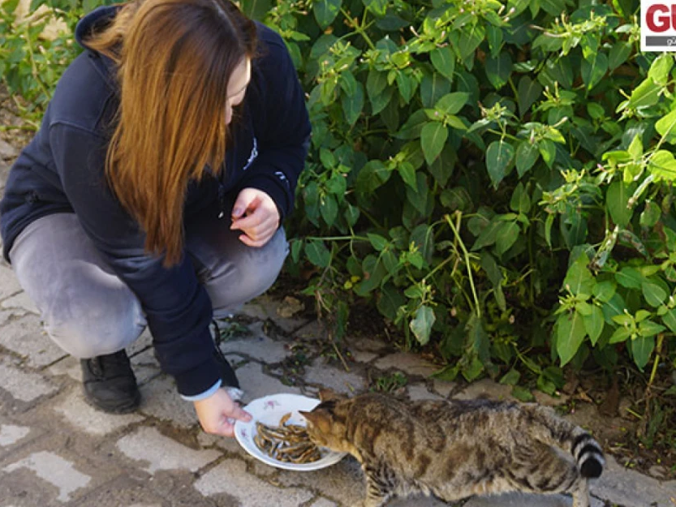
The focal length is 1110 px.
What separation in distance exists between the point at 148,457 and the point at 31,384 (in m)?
0.71

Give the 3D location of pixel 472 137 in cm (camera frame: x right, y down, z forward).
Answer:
(49, -42, 406)

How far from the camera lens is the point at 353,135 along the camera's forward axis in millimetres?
4445

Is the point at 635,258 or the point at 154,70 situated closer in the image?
the point at 154,70

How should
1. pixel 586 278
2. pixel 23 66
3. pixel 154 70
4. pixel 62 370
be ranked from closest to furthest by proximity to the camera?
pixel 154 70, pixel 586 278, pixel 62 370, pixel 23 66

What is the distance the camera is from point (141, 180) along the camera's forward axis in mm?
3369

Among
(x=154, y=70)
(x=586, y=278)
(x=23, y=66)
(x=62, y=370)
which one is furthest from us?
(x=23, y=66)

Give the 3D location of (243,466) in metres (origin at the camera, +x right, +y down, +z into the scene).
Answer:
(-0.34, 0.76, 3.97)

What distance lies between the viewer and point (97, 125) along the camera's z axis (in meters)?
3.42

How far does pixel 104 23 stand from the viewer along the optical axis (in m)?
3.52

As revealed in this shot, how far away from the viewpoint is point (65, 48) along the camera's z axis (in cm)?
578

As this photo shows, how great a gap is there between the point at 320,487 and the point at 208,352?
2.03 feet

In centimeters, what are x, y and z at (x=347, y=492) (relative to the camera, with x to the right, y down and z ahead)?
(3, 83, 386)

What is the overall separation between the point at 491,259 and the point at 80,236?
1.51 metres

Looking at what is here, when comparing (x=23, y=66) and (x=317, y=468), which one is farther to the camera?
(x=23, y=66)

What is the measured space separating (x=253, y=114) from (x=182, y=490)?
1343mm

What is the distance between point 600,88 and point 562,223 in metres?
0.60

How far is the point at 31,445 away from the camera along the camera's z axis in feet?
13.3

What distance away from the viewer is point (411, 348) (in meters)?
4.64

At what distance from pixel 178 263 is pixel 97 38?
0.77 metres

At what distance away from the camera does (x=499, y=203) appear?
445 centimetres

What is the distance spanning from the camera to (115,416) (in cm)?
424

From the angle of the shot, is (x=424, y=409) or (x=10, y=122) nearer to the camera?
(x=424, y=409)
